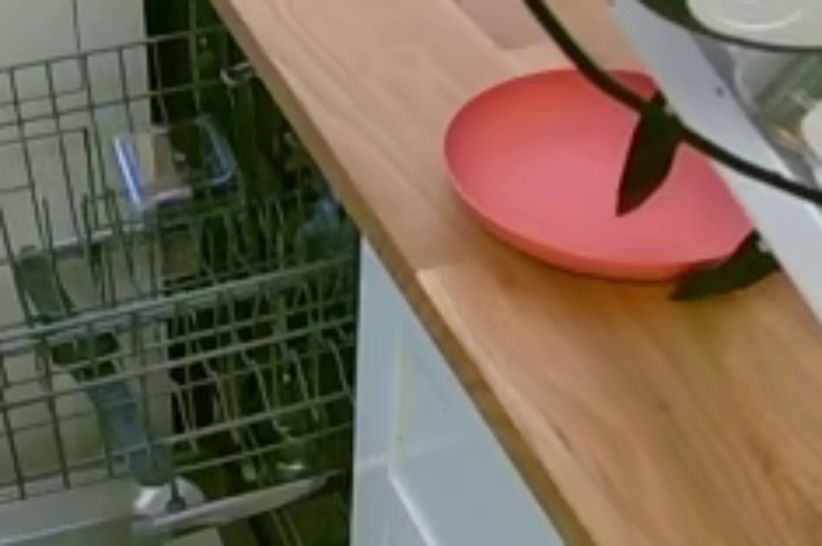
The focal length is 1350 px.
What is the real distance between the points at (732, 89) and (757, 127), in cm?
2.0
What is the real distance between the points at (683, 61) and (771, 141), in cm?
5.7
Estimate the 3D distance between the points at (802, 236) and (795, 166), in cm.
3.1
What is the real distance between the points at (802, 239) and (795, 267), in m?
0.016
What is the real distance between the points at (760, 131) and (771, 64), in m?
0.062
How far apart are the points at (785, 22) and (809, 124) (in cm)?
8.9
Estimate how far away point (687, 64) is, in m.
0.609
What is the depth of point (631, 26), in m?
0.637
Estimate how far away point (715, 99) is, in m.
0.599
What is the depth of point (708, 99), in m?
0.603
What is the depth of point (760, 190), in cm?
58.9
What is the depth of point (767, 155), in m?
0.579
